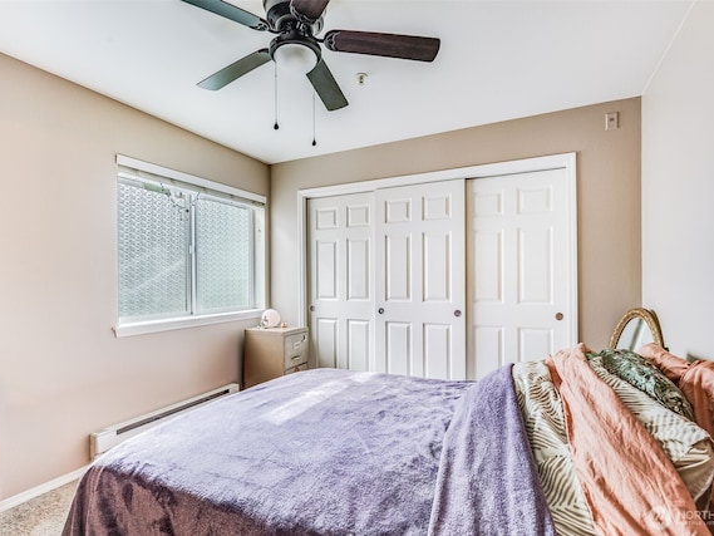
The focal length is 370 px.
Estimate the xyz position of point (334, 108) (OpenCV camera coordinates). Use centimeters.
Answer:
(-13, -92, 212)

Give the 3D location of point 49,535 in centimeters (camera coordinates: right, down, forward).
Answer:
(-149, 130, 179)

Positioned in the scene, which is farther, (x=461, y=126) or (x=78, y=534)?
(x=461, y=126)

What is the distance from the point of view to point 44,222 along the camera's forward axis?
2.18 metres

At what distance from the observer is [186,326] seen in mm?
3023

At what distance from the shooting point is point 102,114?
8.11ft

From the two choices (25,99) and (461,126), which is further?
(461,126)

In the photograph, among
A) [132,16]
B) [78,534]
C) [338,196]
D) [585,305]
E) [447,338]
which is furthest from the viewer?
[338,196]

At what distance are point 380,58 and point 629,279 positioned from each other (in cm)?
221

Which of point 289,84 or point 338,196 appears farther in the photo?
point 338,196

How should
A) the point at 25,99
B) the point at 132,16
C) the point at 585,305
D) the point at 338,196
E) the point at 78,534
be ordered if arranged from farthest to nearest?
the point at 338,196 → the point at 585,305 → the point at 25,99 → the point at 132,16 → the point at 78,534

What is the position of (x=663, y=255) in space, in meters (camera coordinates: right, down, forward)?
(1.75, -0.07, 2.07)

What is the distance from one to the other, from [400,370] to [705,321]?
2245mm

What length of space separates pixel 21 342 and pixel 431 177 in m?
3.02

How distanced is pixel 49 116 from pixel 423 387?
2686 millimetres

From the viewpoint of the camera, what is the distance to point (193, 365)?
3099mm

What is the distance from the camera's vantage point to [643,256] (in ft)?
8.06

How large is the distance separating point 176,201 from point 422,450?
2.76 metres

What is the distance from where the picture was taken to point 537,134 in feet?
9.20

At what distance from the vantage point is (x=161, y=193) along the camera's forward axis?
293cm

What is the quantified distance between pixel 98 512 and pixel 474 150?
3142mm

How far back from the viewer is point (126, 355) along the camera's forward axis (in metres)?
2.60

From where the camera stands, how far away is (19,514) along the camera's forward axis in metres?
1.95
